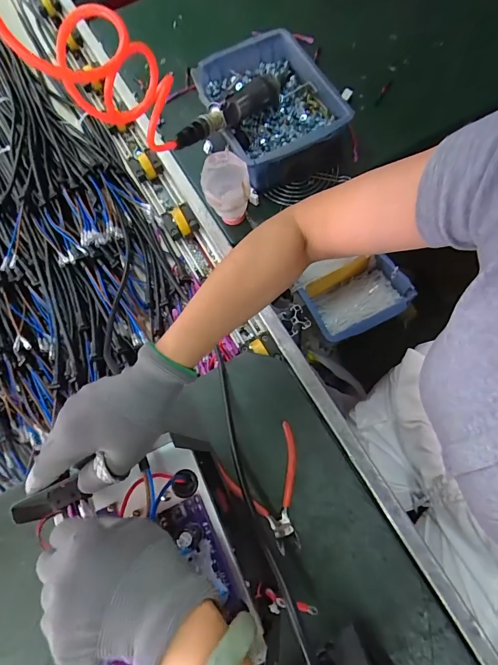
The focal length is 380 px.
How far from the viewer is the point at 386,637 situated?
16.89 inches

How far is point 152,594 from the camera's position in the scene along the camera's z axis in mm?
249

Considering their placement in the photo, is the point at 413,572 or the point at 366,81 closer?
the point at 413,572

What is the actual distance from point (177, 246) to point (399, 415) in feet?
1.526

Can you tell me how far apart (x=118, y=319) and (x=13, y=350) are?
16.9 cm

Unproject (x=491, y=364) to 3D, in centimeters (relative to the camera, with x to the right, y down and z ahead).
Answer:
(17.1, 2.2, 26.7)

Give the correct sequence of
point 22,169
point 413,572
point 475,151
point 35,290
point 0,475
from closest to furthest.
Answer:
point 475,151 < point 413,572 < point 0,475 < point 35,290 < point 22,169

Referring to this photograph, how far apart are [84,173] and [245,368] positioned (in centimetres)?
51.7

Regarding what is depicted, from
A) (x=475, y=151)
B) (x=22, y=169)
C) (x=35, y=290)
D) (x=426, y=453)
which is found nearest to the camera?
(x=475, y=151)

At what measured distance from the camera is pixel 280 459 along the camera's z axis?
19.88 inches

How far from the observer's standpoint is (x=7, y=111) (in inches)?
32.35

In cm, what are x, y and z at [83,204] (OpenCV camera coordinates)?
(-30.8, -23.8, 70.8)

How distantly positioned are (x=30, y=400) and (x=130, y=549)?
0.433m

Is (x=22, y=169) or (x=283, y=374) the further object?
(x=22, y=169)

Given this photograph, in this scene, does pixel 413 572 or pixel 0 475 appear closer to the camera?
pixel 413 572

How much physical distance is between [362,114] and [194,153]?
1.017 ft

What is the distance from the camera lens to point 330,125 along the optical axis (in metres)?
0.587

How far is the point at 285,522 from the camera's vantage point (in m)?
0.467

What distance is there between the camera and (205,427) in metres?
0.505

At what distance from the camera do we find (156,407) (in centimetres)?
31.4

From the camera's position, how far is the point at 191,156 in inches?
26.31

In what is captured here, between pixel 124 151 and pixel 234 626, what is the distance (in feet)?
2.607

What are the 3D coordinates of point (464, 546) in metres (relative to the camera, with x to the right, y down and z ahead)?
(0.303, 0.300, 0.532)
